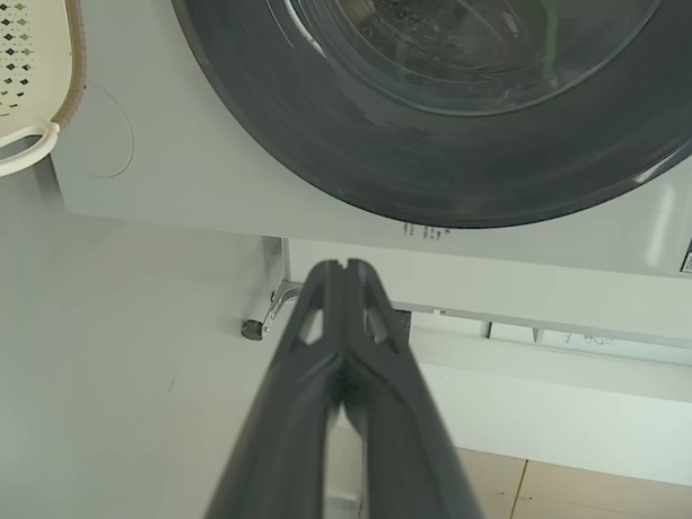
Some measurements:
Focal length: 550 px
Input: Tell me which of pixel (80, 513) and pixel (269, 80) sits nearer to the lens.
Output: Pixel (269, 80).
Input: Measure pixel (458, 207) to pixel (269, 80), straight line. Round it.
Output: 21cm.
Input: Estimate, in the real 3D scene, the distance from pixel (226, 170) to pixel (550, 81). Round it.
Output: 32cm.
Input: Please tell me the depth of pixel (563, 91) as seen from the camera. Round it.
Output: 47cm.
